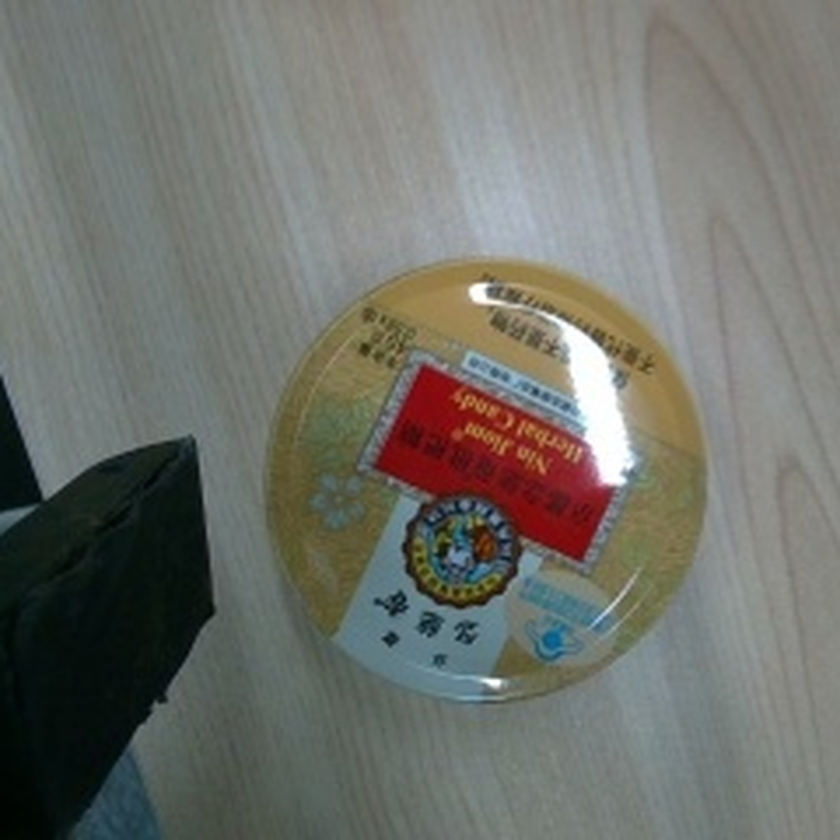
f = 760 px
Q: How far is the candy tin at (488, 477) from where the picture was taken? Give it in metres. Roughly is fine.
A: About 0.11 m.
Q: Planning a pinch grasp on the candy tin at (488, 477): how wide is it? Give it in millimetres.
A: Probably around 68 mm.
